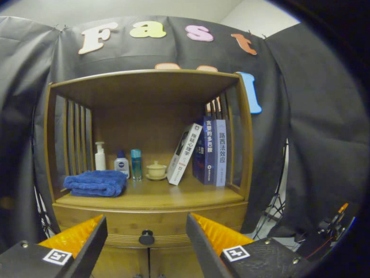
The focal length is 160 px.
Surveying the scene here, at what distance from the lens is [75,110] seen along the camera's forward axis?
17.78 inches

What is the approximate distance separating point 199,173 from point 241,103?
0.333 meters

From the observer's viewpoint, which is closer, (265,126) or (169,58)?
(169,58)

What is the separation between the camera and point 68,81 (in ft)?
1.048

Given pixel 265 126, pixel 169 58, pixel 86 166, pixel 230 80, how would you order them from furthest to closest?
pixel 265 126
pixel 169 58
pixel 86 166
pixel 230 80

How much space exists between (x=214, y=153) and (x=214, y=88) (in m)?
0.257

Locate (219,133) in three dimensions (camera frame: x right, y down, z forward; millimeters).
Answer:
(116, -22, 522)

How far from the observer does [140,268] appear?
299 millimetres

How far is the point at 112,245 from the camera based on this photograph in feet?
0.944

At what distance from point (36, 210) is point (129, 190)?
0.656 m

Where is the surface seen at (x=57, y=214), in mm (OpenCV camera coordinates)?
(-333, 231, 264)

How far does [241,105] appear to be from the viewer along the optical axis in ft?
1.381

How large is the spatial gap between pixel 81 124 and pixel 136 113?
0.257 meters

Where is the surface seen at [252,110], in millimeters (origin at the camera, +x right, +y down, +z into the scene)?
(416, -205, 875)

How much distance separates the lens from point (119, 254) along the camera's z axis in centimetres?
28.9

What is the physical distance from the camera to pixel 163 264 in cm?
31.3

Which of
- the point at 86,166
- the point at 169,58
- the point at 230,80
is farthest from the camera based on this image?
the point at 169,58

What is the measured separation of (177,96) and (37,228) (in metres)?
1.078

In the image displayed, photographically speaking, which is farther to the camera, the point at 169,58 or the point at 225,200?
the point at 169,58

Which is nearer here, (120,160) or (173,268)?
(173,268)

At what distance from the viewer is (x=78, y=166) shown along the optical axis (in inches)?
18.53

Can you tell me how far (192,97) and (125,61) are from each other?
48.9 centimetres

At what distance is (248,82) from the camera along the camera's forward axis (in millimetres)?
889
